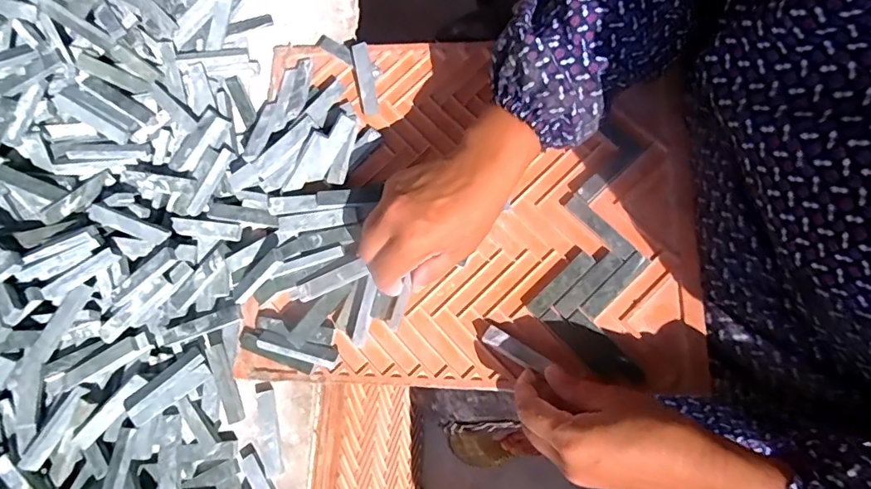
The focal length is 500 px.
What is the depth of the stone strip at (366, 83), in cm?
43.5
